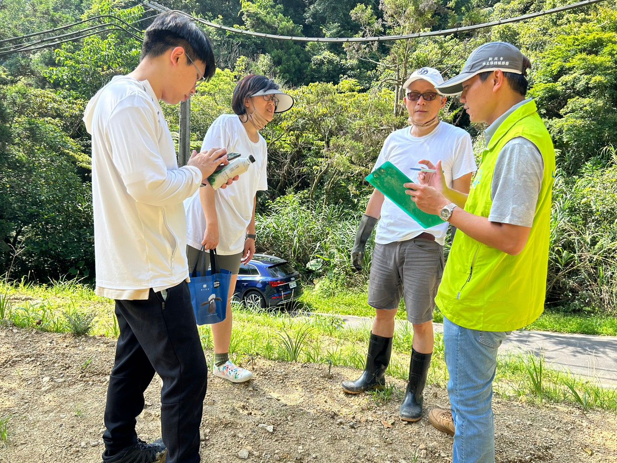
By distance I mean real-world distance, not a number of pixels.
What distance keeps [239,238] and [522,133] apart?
1.81 m

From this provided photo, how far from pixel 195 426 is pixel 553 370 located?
10.9 ft

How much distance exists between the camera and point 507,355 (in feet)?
15.0

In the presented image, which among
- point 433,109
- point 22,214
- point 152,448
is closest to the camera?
point 152,448

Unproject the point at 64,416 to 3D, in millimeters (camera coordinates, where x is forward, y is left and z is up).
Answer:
(2475, 1408, -1063)

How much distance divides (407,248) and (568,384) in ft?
5.17

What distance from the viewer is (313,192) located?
15429 millimetres

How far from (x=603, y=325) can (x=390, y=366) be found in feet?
18.9

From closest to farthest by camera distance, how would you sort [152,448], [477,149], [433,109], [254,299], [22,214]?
[152,448], [433,109], [254,299], [477,149], [22,214]

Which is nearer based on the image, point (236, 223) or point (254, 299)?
point (236, 223)

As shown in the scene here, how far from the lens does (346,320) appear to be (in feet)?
26.0

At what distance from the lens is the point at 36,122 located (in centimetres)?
1504

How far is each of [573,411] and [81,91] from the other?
27.4 m

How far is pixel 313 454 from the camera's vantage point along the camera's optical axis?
2.27 m

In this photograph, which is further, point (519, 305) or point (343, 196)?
point (343, 196)

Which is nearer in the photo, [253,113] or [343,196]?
[253,113]

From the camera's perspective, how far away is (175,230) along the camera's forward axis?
177 cm

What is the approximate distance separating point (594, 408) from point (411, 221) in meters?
1.71

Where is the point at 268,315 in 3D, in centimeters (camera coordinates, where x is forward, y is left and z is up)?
(636, 59, -124)

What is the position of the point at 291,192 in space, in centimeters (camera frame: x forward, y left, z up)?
(1611, 63, 147)

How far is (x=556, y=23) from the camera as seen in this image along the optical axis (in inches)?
600

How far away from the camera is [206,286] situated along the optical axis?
8.49 feet

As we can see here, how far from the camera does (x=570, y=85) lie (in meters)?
13.0
